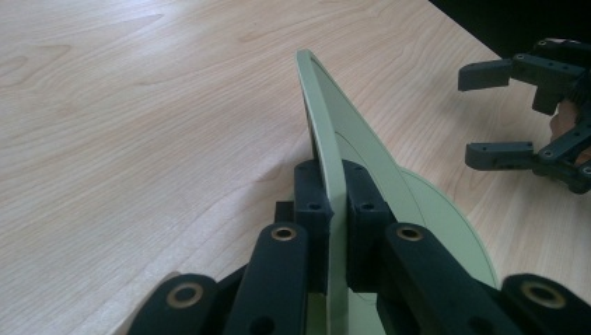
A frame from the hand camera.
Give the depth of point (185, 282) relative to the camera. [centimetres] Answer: 6.1 cm
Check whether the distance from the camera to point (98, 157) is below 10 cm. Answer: no
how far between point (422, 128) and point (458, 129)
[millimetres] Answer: 44 mm
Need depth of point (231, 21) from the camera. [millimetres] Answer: 261 mm
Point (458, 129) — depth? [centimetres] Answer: 28.4 cm
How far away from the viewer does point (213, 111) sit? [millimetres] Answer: 212 mm
